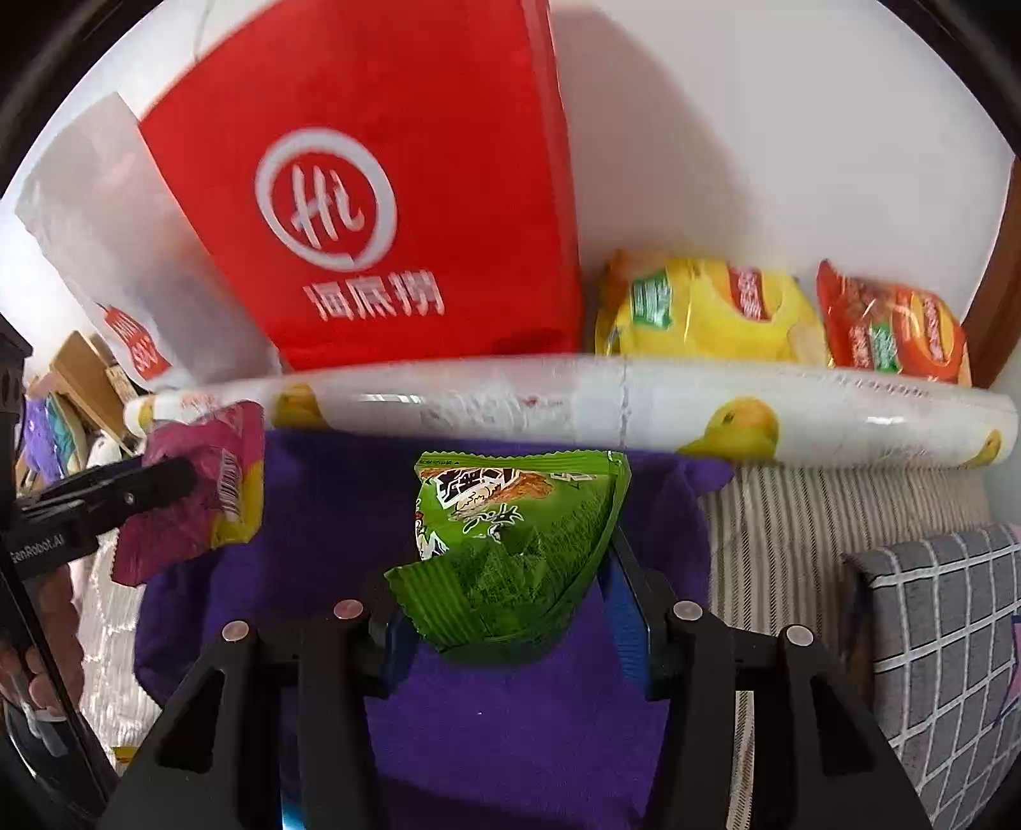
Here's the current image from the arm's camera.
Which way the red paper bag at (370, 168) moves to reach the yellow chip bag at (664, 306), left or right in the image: right.
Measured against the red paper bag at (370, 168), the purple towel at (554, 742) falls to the right in the image.
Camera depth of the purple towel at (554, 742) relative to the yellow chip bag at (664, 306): closer.
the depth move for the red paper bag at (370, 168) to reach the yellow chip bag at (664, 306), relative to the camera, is farther
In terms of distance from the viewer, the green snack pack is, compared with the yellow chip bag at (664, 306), closer.
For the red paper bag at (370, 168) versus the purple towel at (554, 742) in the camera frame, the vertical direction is up.
